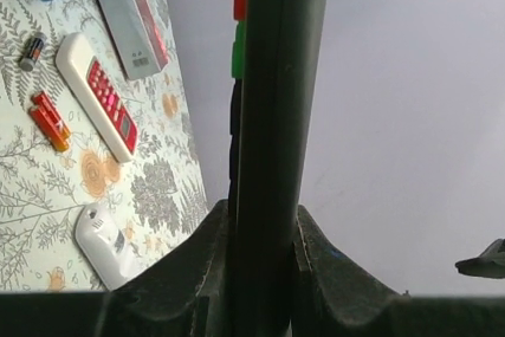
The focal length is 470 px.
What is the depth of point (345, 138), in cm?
81.4
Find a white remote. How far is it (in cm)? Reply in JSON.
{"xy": [85, 77], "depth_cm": 41.8}
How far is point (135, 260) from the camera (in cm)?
43.0
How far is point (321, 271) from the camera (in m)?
0.089
